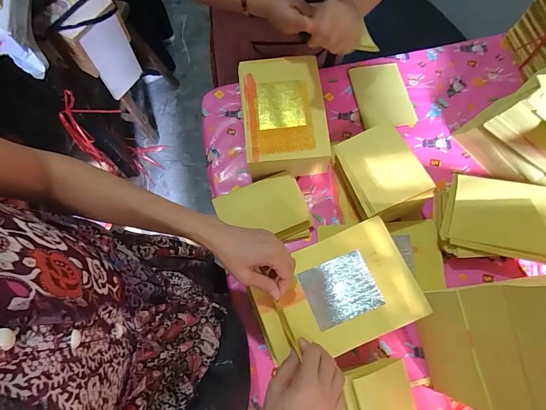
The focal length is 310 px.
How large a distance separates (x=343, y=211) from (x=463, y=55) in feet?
1.60

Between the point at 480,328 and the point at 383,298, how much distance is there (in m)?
0.12

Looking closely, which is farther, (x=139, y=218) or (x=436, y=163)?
(x=436, y=163)

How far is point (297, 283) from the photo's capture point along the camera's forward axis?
48.7cm

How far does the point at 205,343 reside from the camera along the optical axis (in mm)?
417

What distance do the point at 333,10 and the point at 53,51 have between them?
1074 mm

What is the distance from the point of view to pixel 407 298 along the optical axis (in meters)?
0.46

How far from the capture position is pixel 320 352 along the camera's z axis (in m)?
0.41

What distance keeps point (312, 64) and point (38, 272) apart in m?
0.59

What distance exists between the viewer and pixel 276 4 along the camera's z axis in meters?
0.57

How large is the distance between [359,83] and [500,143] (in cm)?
30.3

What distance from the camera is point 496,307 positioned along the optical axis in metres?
0.38

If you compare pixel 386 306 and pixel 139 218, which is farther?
pixel 386 306

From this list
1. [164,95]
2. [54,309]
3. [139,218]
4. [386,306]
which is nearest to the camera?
[54,309]

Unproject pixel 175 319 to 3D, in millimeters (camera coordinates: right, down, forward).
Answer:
(-122, 142, 386)

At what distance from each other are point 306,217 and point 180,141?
1142 mm

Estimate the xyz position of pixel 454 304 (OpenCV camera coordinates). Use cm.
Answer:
(25.7, 14.1, 45.8)

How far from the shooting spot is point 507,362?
366 millimetres

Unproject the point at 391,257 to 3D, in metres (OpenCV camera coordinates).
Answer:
(0.178, 0.079, 0.484)

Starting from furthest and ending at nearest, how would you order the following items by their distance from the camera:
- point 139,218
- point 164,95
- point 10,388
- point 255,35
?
point 164,95
point 255,35
point 139,218
point 10,388

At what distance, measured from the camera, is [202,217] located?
1.361 feet

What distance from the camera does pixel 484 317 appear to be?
396mm

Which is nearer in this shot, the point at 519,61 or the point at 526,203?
the point at 526,203
